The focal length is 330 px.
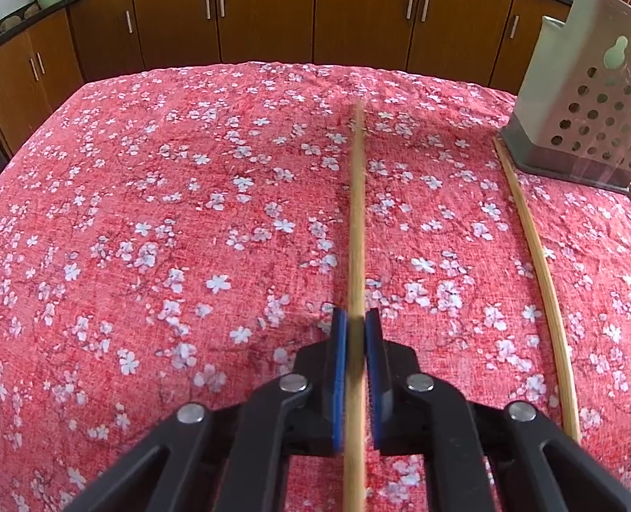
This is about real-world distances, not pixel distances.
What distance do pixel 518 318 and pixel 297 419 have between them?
4.57 inches

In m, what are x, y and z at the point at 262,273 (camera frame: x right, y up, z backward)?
(-0.024, -0.008, -0.146)

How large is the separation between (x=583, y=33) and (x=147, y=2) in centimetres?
145.5

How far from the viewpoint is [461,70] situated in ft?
3.65

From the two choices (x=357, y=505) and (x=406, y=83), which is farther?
(x=406, y=83)

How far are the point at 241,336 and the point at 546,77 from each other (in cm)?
23.1

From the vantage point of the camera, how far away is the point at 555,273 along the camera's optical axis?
0.473 feet

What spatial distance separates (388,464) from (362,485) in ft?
0.04

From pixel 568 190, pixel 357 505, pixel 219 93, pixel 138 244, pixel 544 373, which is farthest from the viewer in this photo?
pixel 219 93

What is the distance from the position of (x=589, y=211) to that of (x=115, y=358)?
0.30 metres

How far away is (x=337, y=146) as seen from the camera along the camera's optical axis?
0.666ft

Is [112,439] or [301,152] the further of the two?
[301,152]

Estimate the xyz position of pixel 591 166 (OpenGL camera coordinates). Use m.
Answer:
(0.206, 0.066, -0.178)

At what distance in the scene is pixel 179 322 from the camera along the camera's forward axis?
0.13 m

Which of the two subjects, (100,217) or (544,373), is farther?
(100,217)

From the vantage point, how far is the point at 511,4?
824mm

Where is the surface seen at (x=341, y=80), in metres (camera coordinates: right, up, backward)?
(0.019, 0.153, -0.260)

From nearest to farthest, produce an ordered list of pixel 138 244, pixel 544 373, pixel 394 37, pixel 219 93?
pixel 544 373 < pixel 138 244 < pixel 219 93 < pixel 394 37

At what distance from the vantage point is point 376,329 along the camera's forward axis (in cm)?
10.0

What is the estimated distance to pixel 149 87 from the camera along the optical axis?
266mm

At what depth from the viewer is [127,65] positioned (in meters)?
1.13

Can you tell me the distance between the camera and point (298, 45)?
109.9cm

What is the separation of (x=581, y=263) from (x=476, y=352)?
0.10 m
